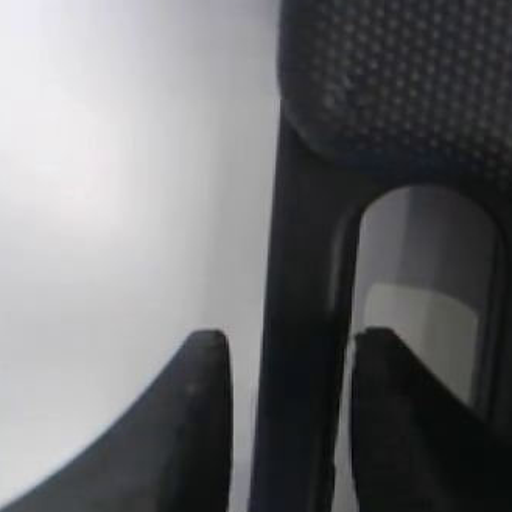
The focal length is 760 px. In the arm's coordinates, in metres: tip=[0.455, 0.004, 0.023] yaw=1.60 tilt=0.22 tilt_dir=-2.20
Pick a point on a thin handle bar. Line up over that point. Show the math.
Thin handle bar: at (301, 234)
Where the gripper would land: (298, 400)
Offset right in the picture: about 0.000 m
Offset up in the picture: about 0.027 m
Picture right, in the arm's axes = (cos(yaw), sin(yaw)) = (cos(1.60), sin(1.60)) = (-0.029, 1.000)
Picture up, in the arm's axes = (-sin(yaw), cos(yaw)) = (-1.000, -0.029)
Move = offset right * picture right + offset up * picture up = 0.000 * (-0.029, 1.000) + 0.027 * (-1.000, -0.029) = (-0.027, -0.001) m
Goal = tip + move = (0.455, 0.004) + (-0.027, -0.001) = (0.428, 0.003) m
Length of the move = sqrt((-0.027)^2 + (-0.001)^2) = 0.027 m
Lined up already (within 0.02 m)? 0.027 >= 0.02, so no
